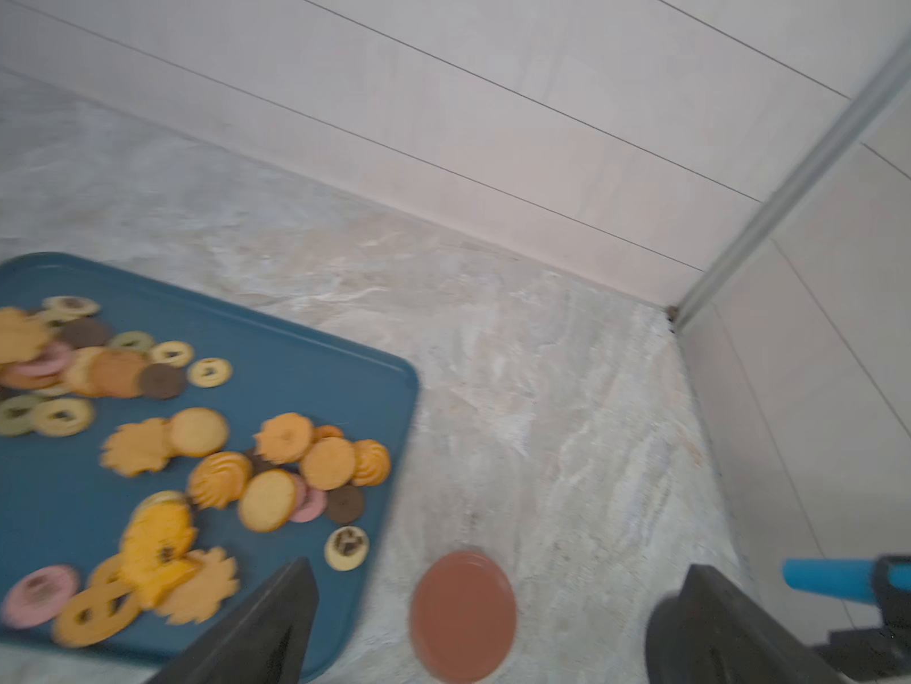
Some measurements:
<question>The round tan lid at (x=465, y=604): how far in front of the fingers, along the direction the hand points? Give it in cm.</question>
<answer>Still 13cm.</answer>
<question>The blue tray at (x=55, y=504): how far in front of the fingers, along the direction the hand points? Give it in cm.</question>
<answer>Still 13cm.</answer>
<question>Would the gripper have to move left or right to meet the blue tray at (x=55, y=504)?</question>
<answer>From what I can see, left.</answer>
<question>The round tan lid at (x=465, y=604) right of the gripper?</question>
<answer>no</answer>
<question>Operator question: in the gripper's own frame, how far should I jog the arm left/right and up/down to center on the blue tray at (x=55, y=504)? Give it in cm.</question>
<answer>Go 31cm left and 11cm down.</answer>
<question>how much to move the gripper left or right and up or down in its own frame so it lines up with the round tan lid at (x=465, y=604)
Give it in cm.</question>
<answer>The gripper should go 3cm left and 21cm down.</answer>
